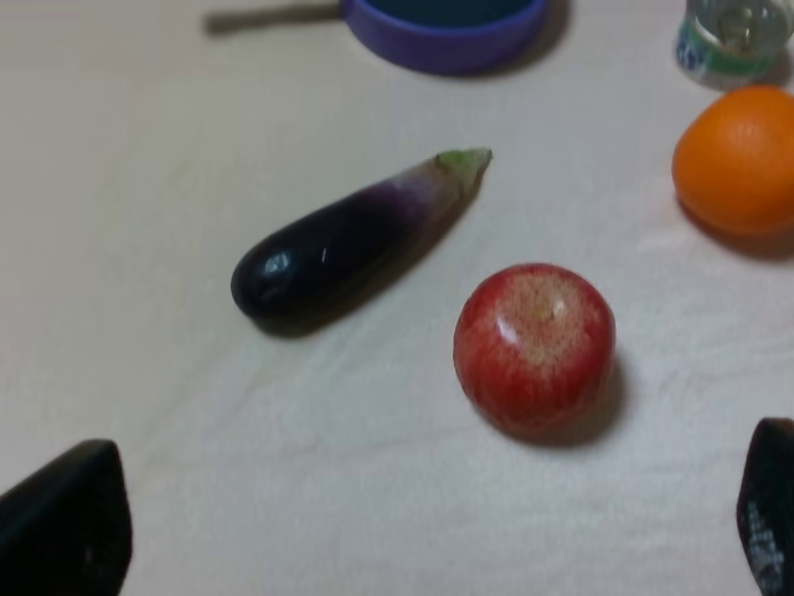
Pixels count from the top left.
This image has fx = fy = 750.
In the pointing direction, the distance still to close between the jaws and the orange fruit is 279 mm.
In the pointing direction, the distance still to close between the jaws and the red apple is 195 mm.
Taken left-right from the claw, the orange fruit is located 165 mm right.
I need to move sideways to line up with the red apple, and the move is 55 mm right.
